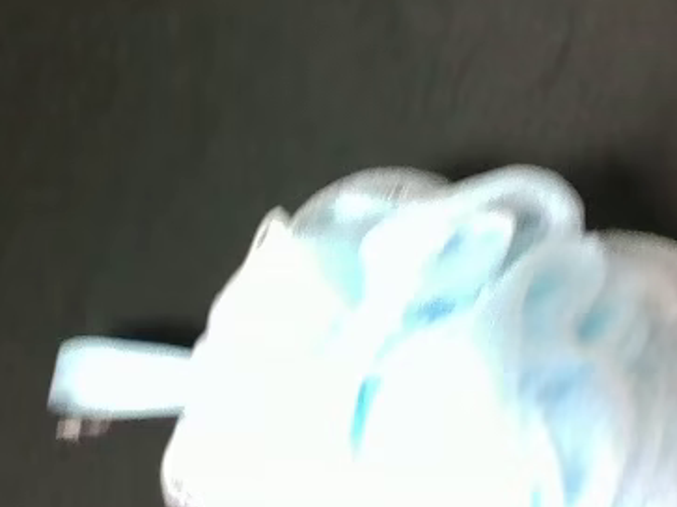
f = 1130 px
Which is closer: pixel (594, 47), the sponge seen at (472, 411)?
The sponge seen at (472, 411).

Which is closer: pixel (541, 278), pixel (0, 138)?
Pixel (541, 278).

how far away is pixel (21, 75) from the camera in this shot
16.0 inches.

What's the distance to pixel (263, 51) from the camera position?
15.4 inches.

The sponge seen at (472, 411) and pixel (541, 278): distance?
1.4 inches.

how about pixel (349, 68), is it farther than 11 inches from the camera
Yes.

